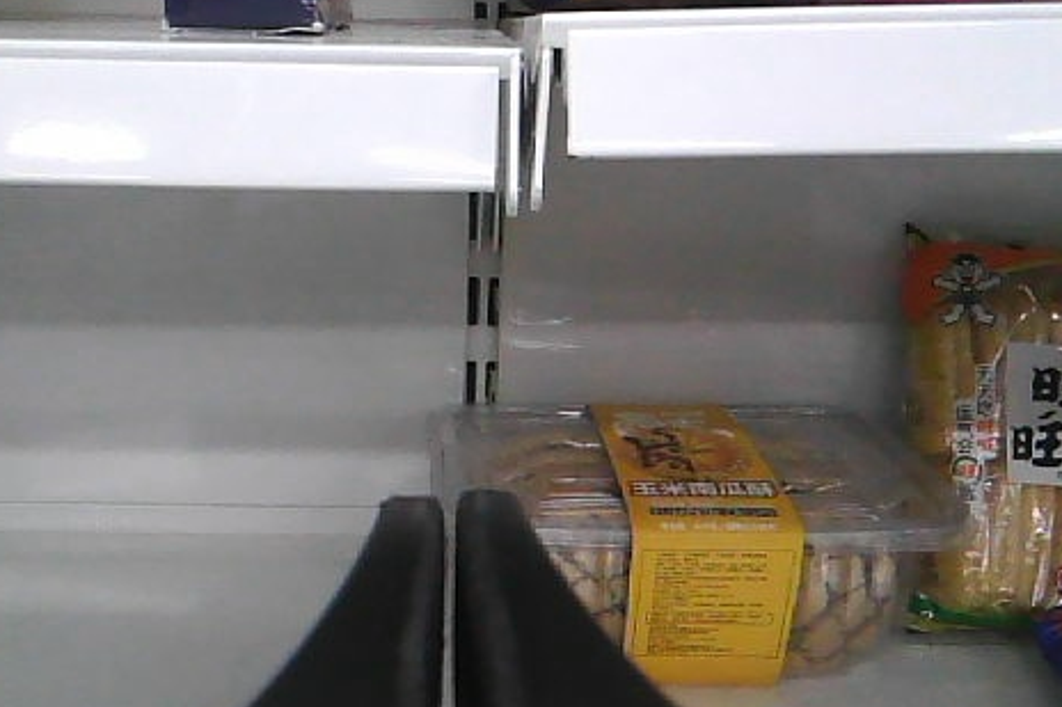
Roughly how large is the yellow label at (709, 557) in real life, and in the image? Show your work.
Physical span ≈ 14.2 cm
Opposite edges: (689, 406), (727, 683)
Span in the image = √((727 − 689)² + (683 − 406)²) = 280 px
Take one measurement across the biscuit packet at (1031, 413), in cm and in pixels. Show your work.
Physical span ≈ 18.4 cm
Opposite edges: (1025, 624), (1036, 248)
Span in the image = √((1036 − 1025)² + (624 − 248)²) = 376 px
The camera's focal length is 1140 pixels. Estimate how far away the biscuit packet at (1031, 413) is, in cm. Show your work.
Distance from the camera = focal length × physical span ÷ span in the image = 1140 × 18.4 ÷ 376 = 55.8 cm
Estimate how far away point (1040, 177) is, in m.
0.594
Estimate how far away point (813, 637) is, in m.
0.506
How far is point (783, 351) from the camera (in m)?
0.624
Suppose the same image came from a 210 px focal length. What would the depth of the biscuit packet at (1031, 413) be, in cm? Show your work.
Distance from the camera = focal length × physical span ÷ span in the image = 210 × 18.4 ÷ 376 = 10.3 cm
